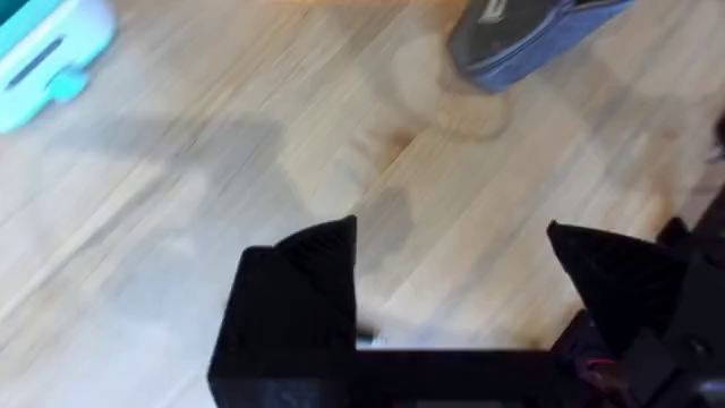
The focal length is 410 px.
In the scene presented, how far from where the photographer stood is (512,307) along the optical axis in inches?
17.60

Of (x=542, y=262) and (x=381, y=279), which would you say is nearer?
(x=381, y=279)

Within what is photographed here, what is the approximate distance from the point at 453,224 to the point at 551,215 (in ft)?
0.406

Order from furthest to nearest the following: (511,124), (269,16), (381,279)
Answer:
(511,124) > (381,279) > (269,16)

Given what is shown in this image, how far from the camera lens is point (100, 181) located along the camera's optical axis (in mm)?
311

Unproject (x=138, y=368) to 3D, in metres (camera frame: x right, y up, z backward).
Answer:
(-0.176, -0.128, -0.329)

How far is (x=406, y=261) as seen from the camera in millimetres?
400

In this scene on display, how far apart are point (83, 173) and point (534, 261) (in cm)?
43.0

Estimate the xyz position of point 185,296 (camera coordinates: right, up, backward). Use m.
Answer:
(-0.142, -0.072, -0.336)

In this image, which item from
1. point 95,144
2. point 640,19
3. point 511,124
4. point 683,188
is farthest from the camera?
point 683,188

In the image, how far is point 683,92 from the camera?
514 mm

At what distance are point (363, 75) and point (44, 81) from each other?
23.4cm

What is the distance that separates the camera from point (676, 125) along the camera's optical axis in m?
0.513

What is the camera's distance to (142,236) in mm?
323

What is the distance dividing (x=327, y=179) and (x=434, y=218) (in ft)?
0.376

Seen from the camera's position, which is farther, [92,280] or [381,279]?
[381,279]

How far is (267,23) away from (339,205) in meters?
0.165

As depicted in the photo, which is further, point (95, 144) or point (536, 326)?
point (536, 326)

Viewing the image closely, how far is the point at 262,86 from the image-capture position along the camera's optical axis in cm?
34.4

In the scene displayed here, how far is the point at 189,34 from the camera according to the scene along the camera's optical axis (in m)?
0.324

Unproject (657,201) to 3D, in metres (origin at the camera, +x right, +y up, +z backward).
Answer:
(0.369, 0.009, -0.510)

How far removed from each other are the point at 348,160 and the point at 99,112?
0.197 metres

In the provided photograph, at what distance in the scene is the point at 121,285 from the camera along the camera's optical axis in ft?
1.053
